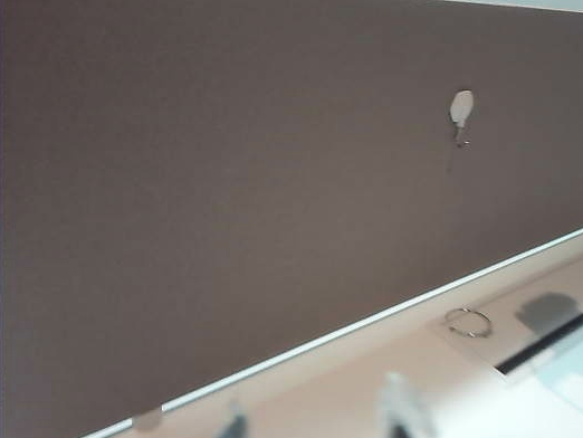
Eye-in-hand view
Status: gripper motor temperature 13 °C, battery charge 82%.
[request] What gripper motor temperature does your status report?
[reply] 13 °C
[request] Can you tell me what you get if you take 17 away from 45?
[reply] Taking 17 away from 45 leaves 28.
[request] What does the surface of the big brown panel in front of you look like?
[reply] Plain and matte, no bold pattern
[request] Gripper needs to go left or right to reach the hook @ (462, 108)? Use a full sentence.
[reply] The hook @ (462, 108) is positioned to the gripper's right.
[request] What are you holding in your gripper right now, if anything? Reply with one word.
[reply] Nothing
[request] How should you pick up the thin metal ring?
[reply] Gently pinch its rim
